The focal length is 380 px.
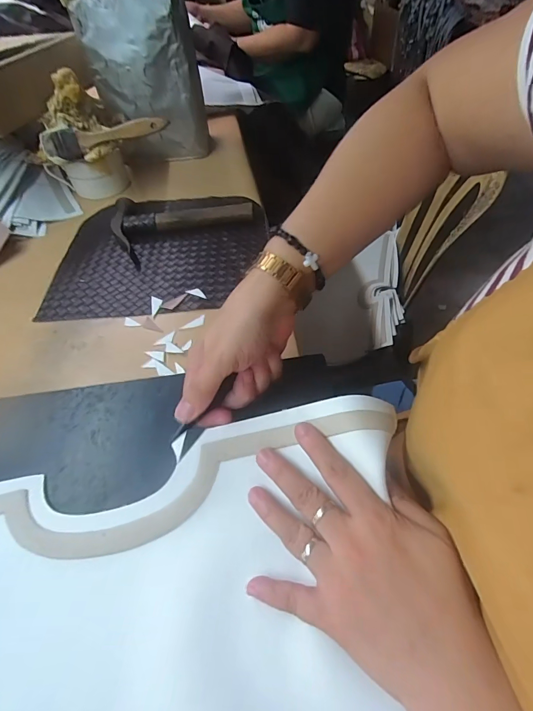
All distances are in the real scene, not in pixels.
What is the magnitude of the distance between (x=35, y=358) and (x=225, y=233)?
0.268 meters

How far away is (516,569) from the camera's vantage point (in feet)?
0.521

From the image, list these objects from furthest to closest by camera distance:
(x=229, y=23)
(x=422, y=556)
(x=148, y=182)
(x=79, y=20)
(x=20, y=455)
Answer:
(x=229, y=23) > (x=148, y=182) > (x=79, y=20) > (x=20, y=455) > (x=422, y=556)

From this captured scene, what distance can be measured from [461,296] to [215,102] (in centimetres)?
109.8

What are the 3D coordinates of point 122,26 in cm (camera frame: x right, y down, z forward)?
(-19.7, -45.3, 49.8)

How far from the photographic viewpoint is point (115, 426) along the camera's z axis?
0.331 metres

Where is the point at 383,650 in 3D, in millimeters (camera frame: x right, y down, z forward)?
(62, 152, 206)

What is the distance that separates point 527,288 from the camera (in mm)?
156

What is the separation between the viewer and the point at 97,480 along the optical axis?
0.998 ft

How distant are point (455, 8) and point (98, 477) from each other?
2.391 meters

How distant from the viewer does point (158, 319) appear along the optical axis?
43.1 cm

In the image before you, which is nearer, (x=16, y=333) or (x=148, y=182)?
(x=16, y=333)

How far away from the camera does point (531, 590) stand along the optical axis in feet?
0.496

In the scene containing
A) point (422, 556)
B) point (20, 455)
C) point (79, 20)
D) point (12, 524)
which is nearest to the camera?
point (422, 556)

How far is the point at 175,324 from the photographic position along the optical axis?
1.397 ft

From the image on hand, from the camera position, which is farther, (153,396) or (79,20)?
(79,20)

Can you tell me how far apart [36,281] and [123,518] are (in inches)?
13.19

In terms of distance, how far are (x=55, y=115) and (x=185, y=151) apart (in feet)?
0.648

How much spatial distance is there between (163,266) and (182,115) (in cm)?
29.3

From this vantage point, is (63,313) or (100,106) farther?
(100,106)

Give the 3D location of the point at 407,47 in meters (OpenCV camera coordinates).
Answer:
(0.804, -1.767, 1.990)

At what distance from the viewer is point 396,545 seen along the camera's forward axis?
0.726ft

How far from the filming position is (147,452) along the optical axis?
0.311 meters
